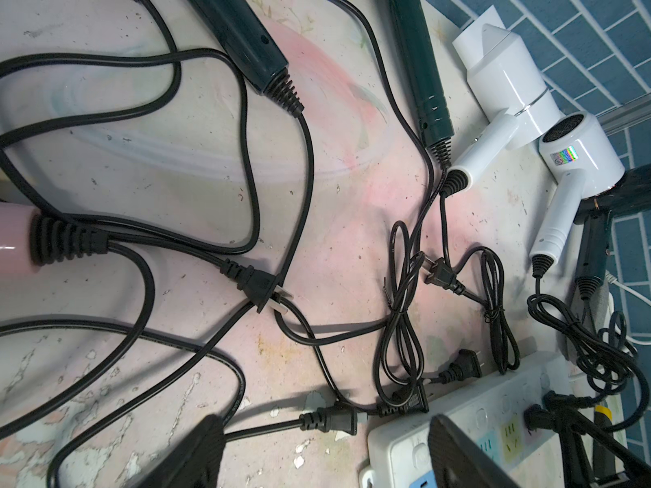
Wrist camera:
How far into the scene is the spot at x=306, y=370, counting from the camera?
206 mm
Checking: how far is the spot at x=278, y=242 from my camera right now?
215 mm
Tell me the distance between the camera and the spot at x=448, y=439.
81 mm
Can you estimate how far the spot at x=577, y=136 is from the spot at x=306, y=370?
492 mm
